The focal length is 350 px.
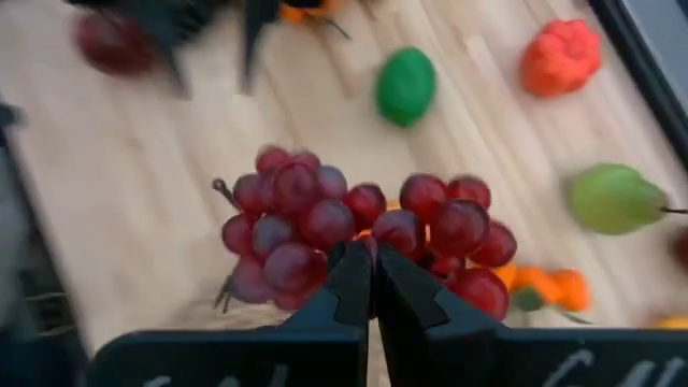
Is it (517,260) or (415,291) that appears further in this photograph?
(517,260)

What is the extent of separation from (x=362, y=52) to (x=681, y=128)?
0.372 meters

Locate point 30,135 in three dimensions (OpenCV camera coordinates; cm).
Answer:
(-39.8, -7.8, 44.1)

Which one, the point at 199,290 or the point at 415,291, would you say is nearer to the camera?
the point at 415,291

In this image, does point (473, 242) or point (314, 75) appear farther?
point (314, 75)

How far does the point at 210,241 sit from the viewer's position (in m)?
0.419

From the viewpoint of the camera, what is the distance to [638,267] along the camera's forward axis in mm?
393

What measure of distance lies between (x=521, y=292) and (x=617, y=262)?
13.9 centimetres

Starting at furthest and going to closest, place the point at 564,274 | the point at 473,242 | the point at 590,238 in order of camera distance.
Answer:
1. the point at 590,238
2. the point at 564,274
3. the point at 473,242

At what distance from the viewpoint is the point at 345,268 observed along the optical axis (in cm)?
8.5

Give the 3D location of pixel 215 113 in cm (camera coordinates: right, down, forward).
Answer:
(-15.7, -10.4, 43.2)

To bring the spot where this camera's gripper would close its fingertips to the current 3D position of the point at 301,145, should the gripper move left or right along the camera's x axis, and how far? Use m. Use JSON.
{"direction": "left", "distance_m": 0.060}

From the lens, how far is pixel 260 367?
0.116 feet

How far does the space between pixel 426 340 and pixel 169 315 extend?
433 mm

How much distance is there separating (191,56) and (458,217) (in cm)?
43.3

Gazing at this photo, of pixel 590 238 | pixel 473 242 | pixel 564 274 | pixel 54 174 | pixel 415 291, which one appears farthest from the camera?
pixel 54 174

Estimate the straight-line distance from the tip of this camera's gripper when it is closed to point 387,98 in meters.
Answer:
0.295

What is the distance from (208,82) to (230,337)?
1.504 feet

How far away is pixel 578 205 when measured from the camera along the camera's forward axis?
0.376 m

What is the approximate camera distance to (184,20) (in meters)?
0.410

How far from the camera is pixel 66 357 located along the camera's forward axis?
1.351 ft

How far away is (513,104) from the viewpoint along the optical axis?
415 mm

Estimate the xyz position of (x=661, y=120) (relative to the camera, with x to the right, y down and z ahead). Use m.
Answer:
(0.372, -0.088, 0.401)

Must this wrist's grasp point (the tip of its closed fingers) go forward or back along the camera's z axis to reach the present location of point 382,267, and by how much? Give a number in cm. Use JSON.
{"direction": "back", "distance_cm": 2.2}

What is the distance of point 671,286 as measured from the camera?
0.390 metres

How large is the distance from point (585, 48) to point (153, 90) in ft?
1.644

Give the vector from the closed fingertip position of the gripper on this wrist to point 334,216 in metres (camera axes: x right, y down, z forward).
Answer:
(-0.013, -0.011, 0.023)
